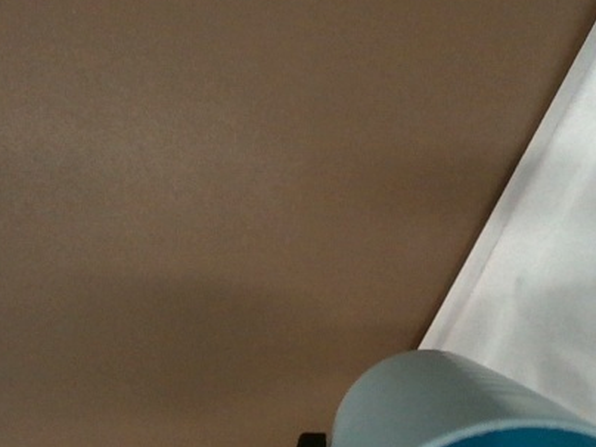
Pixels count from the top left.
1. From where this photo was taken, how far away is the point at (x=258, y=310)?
Somewhere near 297 millimeters.
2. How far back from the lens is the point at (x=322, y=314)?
294 millimeters from the camera.
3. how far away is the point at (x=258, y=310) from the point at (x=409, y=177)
approx 102 millimeters
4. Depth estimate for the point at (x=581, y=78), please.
Roughly 269 millimeters from the viewpoint.
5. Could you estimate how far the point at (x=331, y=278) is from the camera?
That's 292 millimeters.
